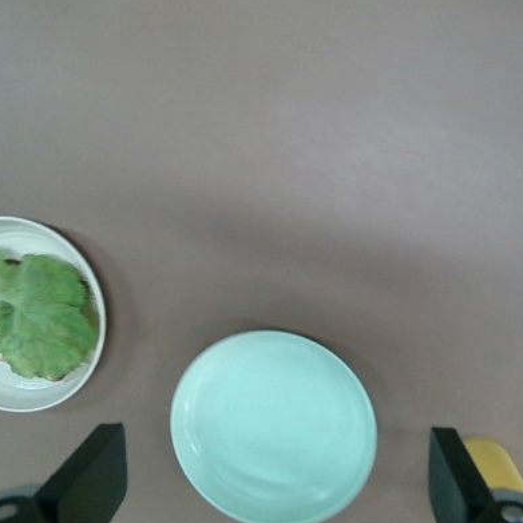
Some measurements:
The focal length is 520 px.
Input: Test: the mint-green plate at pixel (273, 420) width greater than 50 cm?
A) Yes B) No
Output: B
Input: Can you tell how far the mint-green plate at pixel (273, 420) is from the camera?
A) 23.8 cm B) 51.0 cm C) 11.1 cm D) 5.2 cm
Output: B
